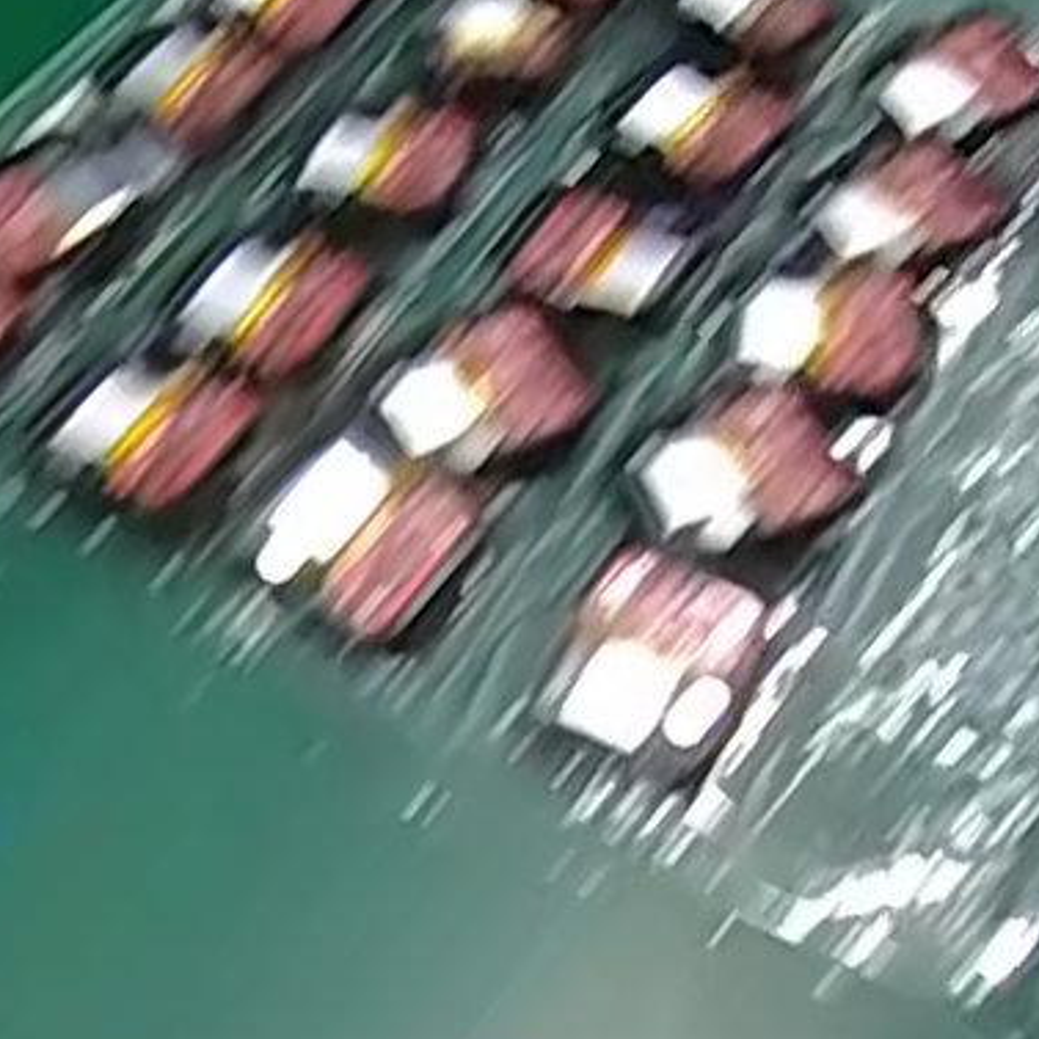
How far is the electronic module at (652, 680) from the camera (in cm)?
34.4
